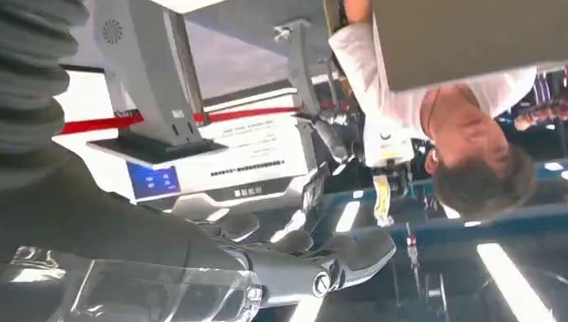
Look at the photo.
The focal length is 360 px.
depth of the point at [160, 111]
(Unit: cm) 136.7 cm, roughly.
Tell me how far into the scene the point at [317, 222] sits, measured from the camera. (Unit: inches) Approximately 219.5 in.
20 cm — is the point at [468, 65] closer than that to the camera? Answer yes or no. no
